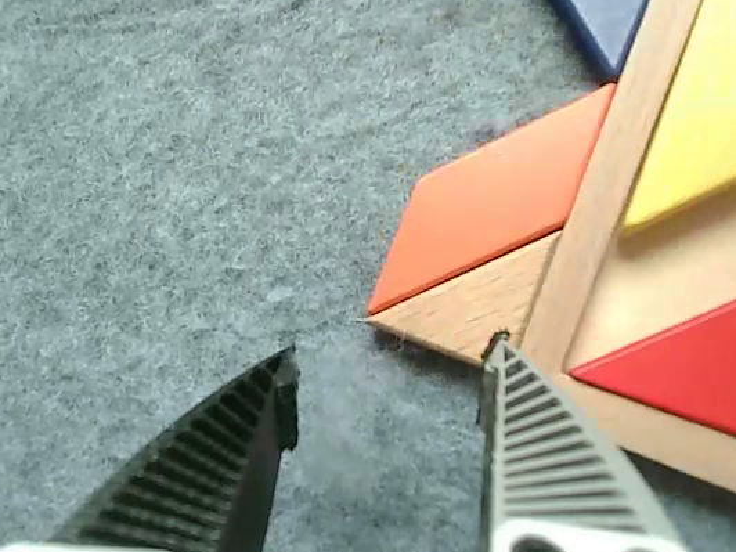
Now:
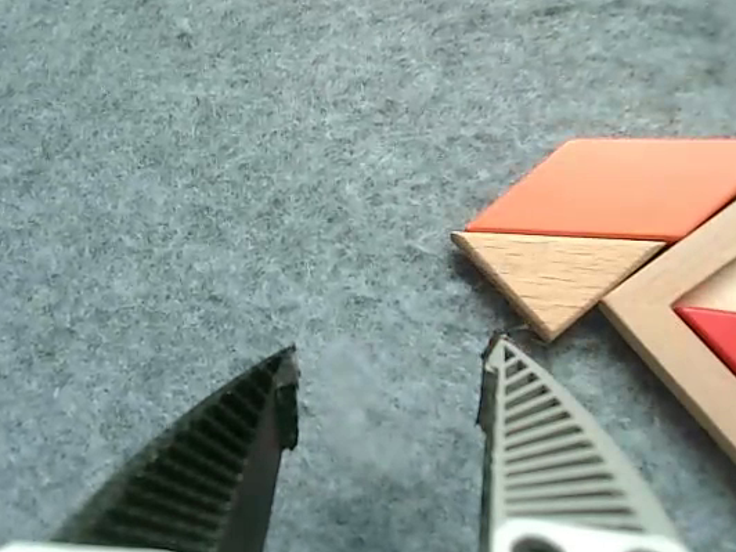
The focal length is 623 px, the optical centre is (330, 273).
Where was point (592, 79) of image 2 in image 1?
[347, 57]
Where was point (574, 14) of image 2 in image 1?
[317, 1]
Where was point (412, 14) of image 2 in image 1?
[174, 47]
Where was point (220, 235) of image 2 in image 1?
[56, 315]
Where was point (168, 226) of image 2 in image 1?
[5, 322]
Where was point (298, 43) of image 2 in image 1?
[78, 107]
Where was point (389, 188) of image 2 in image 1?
[197, 219]
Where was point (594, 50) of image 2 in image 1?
[342, 29]
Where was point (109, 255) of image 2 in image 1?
out of view
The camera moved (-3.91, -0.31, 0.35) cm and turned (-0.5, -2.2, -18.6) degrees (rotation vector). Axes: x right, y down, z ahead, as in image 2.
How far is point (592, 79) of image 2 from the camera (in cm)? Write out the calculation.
Match in image 1: (347, 57)
Lens distortion: small
Corrected for the turn = (347, 57) rotated by (0.5, 2.2, 18.6) degrees = (440, 71)
Parallax in x = 440 - 592 = -152 px
Pixels from centre = 440 - 330 = 110 px
Depth = (focal length * move right - pixels from centre * move ahead) / parallax = (623 * (-3.91) - 110 * 0.35) / (-152) = (-2435.93 - 38.5) / (-152) = -2474.43 / (-152) = 16.3 cm
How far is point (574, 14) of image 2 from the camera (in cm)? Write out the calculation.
Match in image 1: (317, 1)
Lens distortion: small
Corrected for the turn = (317, 1) rotated by (0.5, 2.2, 18.6) degrees = (429, 8)
Parallax in x = 429 - 574 = -145 px
Pixels from centre = 429 - 330 = 99 px
Depth = (focal length * move right - pixels from centre * move ahead) / parallax = (623 * (-3.91) - 99 * 0.35) / (-145) = (-2435.93 - 34.65) / (-145) = -2470.58 / (-145) = 17.0 cm
